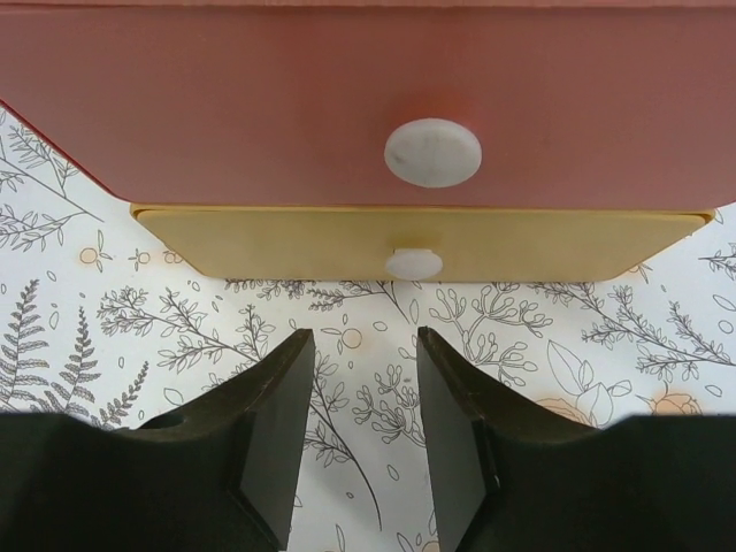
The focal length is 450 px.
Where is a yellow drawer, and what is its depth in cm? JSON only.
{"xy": [228, 242], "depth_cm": 16.5}
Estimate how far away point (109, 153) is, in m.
0.11
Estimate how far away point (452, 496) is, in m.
0.09
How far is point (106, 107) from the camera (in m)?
0.10
